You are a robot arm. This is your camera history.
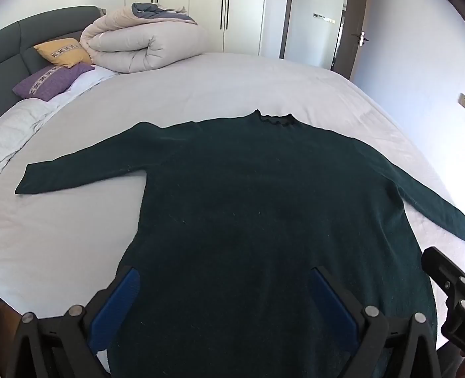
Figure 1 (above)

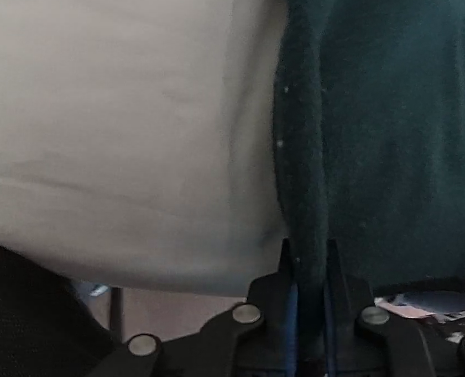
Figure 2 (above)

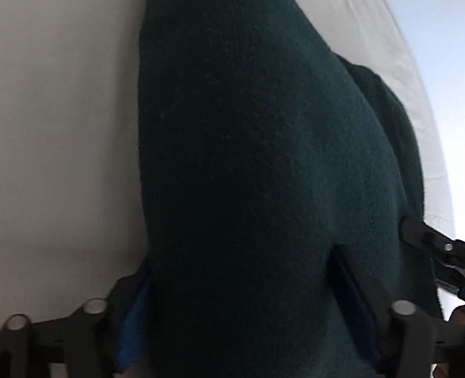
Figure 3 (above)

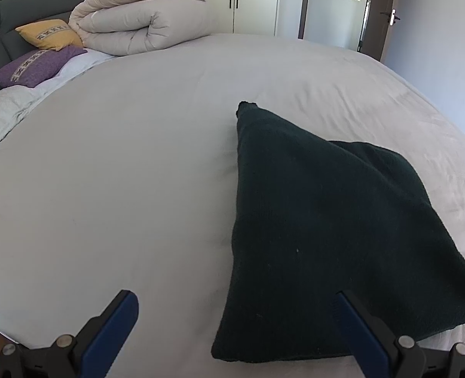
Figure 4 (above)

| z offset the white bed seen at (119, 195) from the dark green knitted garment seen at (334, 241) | 3.0 inches |
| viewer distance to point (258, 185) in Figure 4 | 8.8 inches |
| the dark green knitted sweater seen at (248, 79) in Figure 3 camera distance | 3.8 inches |
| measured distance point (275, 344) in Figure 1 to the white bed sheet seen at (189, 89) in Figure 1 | 28.4 inches |
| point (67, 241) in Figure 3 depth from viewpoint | 3.8 inches |
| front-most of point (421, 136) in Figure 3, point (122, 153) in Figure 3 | point (122, 153) in Figure 3 |
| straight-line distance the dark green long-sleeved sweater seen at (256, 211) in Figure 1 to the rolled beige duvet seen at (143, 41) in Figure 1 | 43.8 inches |
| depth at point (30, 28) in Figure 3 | 3.6 inches |
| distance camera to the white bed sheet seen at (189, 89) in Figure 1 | 25.0 inches |
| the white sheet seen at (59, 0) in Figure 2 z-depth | 4.2 inches |
